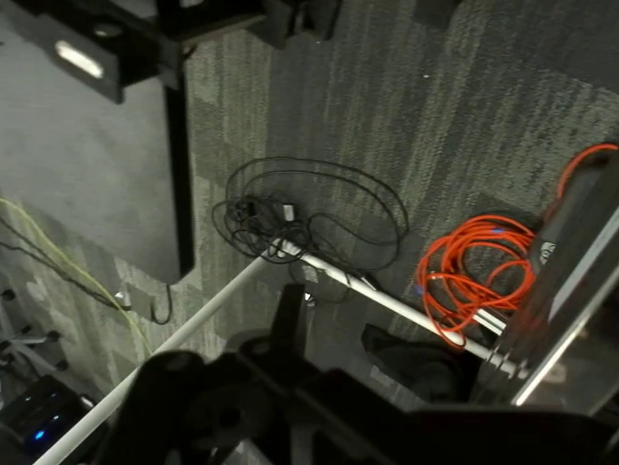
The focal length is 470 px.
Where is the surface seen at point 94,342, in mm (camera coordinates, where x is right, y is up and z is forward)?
(-1183, -609, 2713)

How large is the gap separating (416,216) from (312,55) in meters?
0.459

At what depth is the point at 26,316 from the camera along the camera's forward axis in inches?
120.03

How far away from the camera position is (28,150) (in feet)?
1.625

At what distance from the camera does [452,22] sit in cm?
89.2

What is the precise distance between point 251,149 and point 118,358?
1810mm

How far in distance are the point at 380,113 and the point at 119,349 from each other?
2090 mm

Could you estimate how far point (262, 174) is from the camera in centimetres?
137.8

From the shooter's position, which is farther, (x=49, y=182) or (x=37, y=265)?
(x=37, y=265)

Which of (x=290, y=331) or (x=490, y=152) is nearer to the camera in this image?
(x=290, y=331)

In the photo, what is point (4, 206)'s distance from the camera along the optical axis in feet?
7.574

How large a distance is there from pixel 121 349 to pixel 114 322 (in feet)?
0.770

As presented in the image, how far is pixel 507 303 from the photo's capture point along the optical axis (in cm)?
110.6

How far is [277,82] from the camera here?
1.180 m

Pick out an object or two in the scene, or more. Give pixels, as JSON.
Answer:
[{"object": "orange cord", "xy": [478, 270]}]

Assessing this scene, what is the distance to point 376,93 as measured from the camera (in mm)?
1058

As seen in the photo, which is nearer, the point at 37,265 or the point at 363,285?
the point at 363,285

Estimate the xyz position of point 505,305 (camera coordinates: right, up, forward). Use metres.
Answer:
(0.476, -0.177, 1.112)
